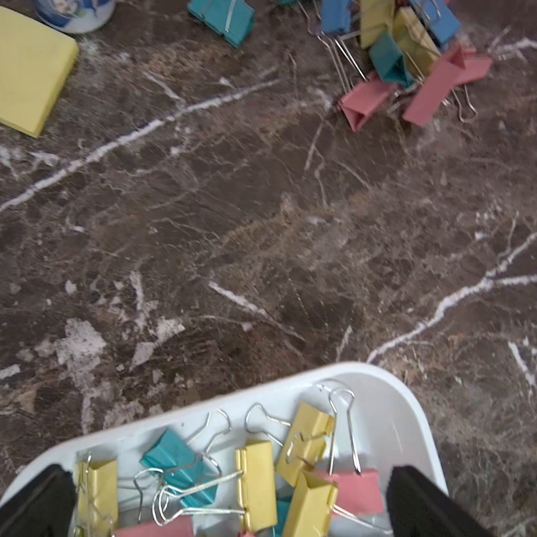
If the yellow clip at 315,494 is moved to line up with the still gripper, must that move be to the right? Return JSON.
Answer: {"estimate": false}
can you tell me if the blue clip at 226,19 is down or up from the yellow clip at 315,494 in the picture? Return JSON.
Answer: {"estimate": "up"}
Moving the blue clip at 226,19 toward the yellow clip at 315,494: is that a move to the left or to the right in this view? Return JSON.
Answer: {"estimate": "right"}
